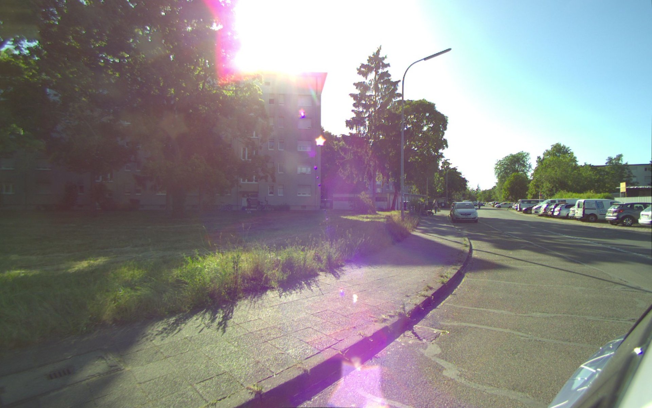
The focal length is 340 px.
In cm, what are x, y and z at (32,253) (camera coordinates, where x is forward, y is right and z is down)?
(768, -659, 117)

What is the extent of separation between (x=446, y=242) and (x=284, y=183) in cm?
3053

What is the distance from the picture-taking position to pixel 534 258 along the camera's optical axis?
30.1 ft

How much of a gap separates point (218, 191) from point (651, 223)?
109 ft

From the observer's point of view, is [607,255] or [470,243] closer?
[607,255]

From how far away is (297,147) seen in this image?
4106 centimetres

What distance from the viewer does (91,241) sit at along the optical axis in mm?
10184

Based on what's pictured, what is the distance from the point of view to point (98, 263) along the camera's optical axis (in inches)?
256

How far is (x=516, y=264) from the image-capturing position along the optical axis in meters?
8.44

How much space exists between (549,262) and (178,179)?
50.5 ft

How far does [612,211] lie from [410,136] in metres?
17.7

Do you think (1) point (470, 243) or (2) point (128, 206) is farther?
(2) point (128, 206)

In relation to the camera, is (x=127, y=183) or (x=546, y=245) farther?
(x=127, y=183)

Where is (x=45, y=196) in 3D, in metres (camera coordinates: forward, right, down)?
(38.28, -31.38, -0.44)

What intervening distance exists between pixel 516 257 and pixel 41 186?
4739cm

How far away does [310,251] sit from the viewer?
8.08m

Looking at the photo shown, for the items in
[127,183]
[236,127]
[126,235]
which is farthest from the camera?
[127,183]

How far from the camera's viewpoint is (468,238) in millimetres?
13657

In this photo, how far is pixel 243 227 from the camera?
17.6 metres

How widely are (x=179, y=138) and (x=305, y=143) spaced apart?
54.6 ft

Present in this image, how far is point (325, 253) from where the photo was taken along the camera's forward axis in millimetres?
8015

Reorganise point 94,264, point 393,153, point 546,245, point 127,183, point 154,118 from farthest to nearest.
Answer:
1. point 127,183
2. point 393,153
3. point 154,118
4. point 546,245
5. point 94,264

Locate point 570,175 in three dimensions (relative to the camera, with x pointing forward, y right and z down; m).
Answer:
(59.99, 44.29, -4.23)
